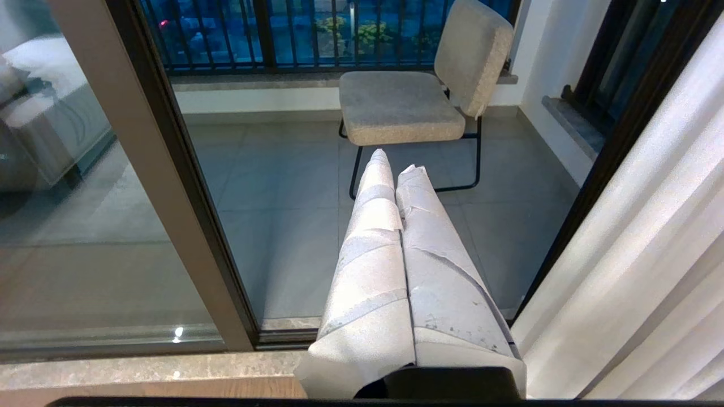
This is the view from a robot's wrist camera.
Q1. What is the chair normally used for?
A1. sitting on

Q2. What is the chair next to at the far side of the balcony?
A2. The chair is next to the black metal railing.

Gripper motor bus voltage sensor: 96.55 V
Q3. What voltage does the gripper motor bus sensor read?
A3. 96.55 V

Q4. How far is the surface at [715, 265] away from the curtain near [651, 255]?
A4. 0.09 m

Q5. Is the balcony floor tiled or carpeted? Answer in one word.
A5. tiled

